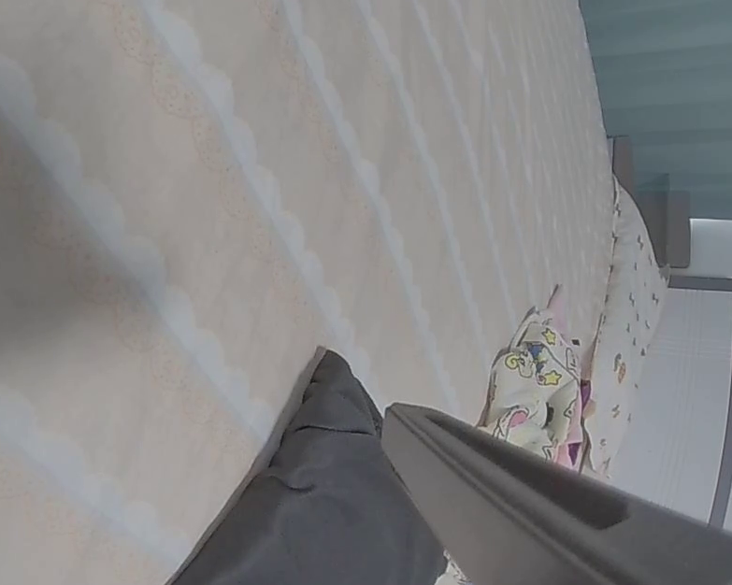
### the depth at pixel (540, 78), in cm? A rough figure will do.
The depth of pixel (540, 78) is 70 centimetres.

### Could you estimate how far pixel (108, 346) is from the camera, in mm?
The z-distance from the camera to pixel (108, 346) is 171 millimetres.

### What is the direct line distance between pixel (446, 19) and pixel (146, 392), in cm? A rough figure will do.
Straight-line distance, pixel (446, 19) to pixel (146, 392): 38 centimetres.

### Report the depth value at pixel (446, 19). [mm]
The depth of pixel (446, 19) is 398 millimetres.

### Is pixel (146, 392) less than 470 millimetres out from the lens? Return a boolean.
true

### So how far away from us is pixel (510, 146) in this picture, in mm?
Pixel (510, 146) lies at roughly 567 millimetres from the camera.

